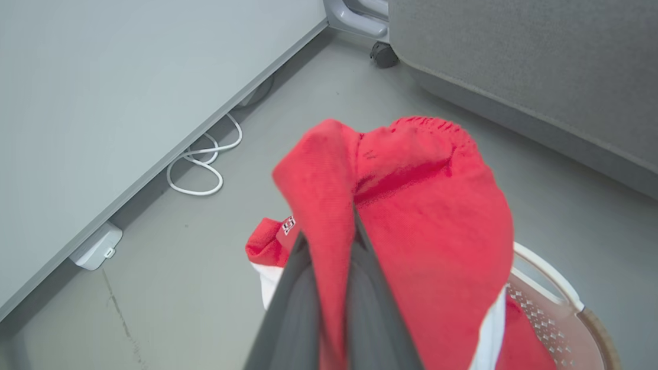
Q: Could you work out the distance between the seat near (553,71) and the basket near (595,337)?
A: Around 0.280 m.
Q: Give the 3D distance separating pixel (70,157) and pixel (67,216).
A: Somewhere around 0.114 m.
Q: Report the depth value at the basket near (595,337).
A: 0.226 m, roughly.
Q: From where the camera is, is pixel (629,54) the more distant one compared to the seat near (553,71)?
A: no
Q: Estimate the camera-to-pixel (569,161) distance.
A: Roughly 0.445 m.
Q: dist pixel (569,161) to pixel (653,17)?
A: 0.272 m
